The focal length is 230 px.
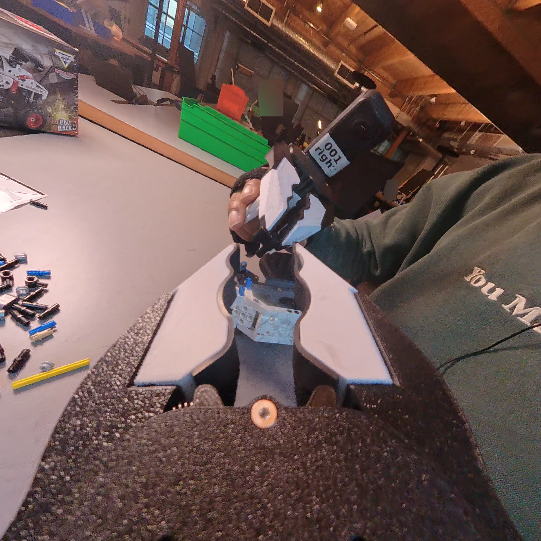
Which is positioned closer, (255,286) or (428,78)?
(255,286)

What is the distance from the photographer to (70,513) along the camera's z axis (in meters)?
0.039

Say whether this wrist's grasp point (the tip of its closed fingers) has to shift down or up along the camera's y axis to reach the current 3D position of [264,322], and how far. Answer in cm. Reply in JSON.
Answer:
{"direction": "down", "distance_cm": 6.5}

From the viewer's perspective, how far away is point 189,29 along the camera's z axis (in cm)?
444.4

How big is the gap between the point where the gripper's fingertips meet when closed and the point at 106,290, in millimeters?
189

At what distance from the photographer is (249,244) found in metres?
0.260

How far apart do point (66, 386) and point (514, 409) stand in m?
0.327

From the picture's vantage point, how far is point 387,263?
0.397 m

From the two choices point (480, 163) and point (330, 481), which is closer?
point (330, 481)

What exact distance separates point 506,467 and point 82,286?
14.84 inches

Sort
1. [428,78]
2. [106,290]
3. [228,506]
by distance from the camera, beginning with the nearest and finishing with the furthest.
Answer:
[228,506] → [106,290] → [428,78]

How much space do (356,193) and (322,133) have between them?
44.98 inches

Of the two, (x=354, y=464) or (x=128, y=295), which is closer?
(x=354, y=464)

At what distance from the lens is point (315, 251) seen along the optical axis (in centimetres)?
38.7

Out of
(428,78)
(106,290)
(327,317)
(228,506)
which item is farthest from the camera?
(428,78)

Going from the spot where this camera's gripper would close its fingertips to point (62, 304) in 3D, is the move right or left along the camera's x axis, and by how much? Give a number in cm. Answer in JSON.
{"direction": "left", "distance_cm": 18.5}

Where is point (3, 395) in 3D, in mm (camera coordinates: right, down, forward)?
(-169, 79, 144)

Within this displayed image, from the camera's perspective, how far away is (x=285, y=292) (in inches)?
9.31

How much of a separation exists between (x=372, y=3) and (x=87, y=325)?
4.479 meters

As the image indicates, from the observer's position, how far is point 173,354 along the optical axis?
6.9 cm

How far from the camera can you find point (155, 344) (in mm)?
73

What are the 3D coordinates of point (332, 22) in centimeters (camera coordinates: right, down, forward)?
(133.0, -528.0, 483.6)

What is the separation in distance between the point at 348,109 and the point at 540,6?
16.348ft

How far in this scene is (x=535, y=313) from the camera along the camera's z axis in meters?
0.183

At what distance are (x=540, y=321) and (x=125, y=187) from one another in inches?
21.65

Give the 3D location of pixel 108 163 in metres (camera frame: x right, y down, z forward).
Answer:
(-0.311, -0.205, 0.435)

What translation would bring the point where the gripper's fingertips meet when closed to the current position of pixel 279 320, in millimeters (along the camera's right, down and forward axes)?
(9, 63, 70)
